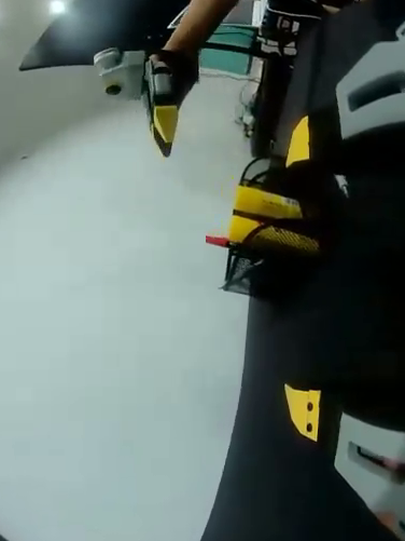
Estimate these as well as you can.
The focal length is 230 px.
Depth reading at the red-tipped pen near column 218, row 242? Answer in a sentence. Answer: The range from the camera to the red-tipped pen near column 218, row 242 is 27.6 cm.
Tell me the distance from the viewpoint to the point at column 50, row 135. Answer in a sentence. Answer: The distance from the camera to the point at column 50, row 135 is 134.1 cm.
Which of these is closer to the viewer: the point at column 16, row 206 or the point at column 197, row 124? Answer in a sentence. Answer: Measured from the camera, the closer of the point at column 16, row 206 and the point at column 197, row 124 is the point at column 16, row 206.
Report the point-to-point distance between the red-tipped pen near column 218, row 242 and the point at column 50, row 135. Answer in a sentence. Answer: Measured point to point, the red-tipped pen near column 218, row 242 and the point at column 50, row 135 are 199.3 cm apart.
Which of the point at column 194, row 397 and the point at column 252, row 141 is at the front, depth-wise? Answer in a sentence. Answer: In this photo, of the point at column 194, row 397 and the point at column 252, row 141, the one closer to the camera is the point at column 194, row 397.
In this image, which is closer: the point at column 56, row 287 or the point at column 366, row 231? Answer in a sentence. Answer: Of the two, the point at column 56, row 287 and the point at column 366, row 231, the one nearest the camera is the point at column 366, row 231.
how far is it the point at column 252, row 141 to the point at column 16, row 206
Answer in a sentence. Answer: The estimated distance from the point at column 16, row 206 to the point at column 252, row 141 is 132.3 cm.
